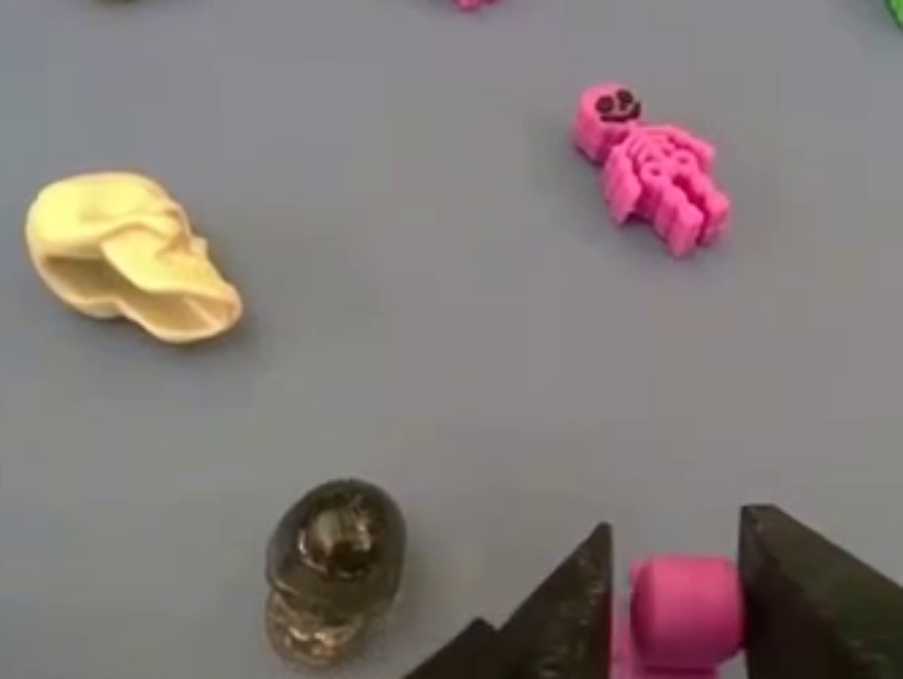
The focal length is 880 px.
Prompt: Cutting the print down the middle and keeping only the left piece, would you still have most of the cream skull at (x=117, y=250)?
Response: yes

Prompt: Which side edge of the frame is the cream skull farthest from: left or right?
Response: right

